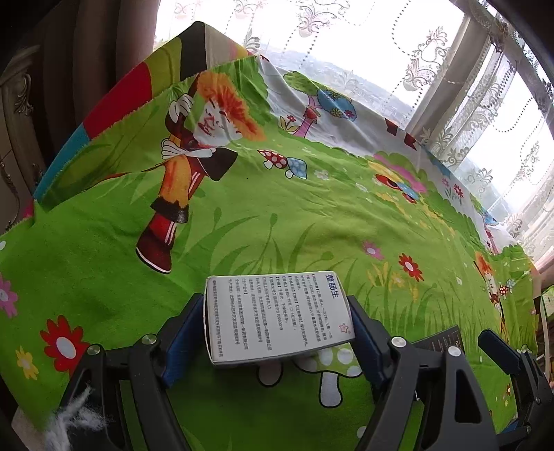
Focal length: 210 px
In this image, the surface at column 294, row 127 is behind the surface at column 217, row 314 by roughly 9.2 inches.
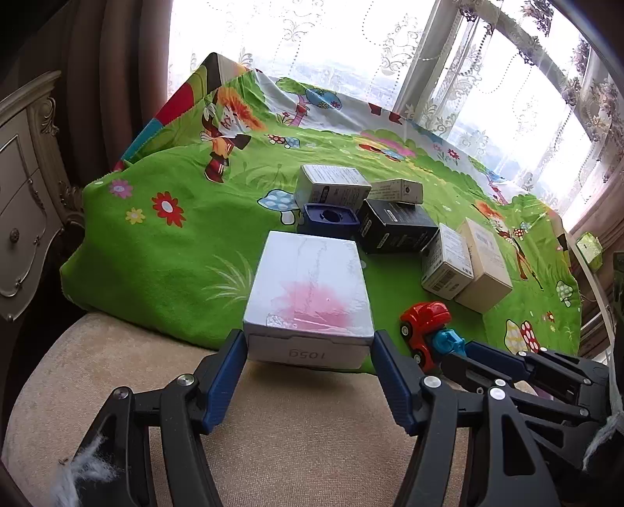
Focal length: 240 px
In this image, the surface at column 132, row 190 is behind the surface at column 234, row 449 by roughly 2.9 inches.
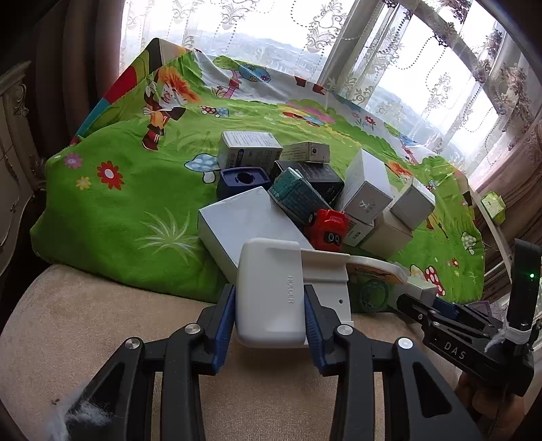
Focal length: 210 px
In this image, the surface at column 244, row 140 is behind the surface at column 334, row 299 by roughly 3.3 inches.
